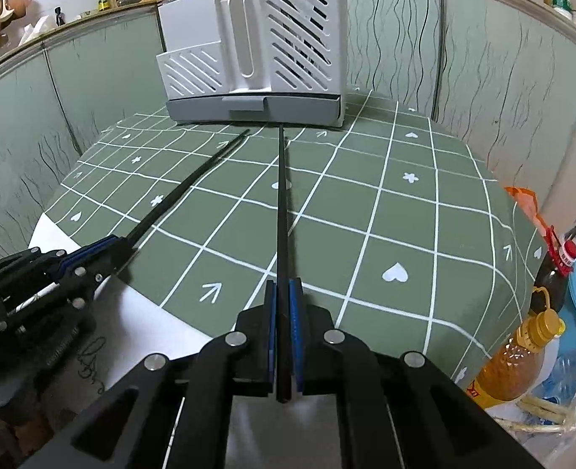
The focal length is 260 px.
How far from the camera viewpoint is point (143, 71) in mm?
673

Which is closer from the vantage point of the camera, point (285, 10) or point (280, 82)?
point (285, 10)

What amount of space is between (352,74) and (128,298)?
26.55 inches

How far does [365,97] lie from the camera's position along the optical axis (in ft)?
1.158

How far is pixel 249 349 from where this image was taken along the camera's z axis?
0.255 feet

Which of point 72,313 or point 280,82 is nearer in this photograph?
point 72,313

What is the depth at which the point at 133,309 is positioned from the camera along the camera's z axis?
0.439 feet

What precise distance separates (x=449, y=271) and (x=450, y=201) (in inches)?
2.70

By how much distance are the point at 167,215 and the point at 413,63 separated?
0.620 metres

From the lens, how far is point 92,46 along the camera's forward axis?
1.471ft

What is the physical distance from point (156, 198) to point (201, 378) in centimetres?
18.6

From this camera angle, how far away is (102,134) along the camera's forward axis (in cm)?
36.4

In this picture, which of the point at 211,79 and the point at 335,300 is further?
the point at 211,79

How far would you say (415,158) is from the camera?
0.738 ft

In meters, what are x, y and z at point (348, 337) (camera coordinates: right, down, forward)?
(0.020, 0.034, 0.080)

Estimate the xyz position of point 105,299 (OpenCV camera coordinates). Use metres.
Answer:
(-0.121, 0.045, 0.138)

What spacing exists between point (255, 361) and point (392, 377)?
0.140 ft

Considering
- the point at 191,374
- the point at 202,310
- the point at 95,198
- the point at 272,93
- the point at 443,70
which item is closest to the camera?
the point at 191,374

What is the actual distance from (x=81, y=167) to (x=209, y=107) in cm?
21.1

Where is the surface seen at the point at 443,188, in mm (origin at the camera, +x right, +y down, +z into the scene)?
(132, -38, 189)

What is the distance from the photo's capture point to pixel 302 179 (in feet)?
0.680

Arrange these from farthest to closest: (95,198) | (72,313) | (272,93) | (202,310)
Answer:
(272,93)
(95,198)
(202,310)
(72,313)

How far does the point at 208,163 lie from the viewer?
233 mm
